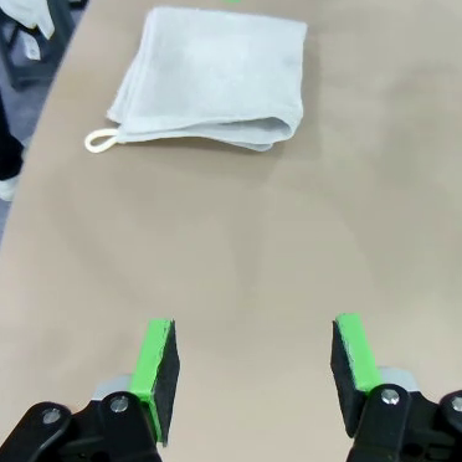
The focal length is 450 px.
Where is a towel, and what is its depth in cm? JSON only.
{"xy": [215, 75], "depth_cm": 47.6}
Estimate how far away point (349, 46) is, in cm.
50.7
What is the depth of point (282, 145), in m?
0.453
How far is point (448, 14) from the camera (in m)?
0.550
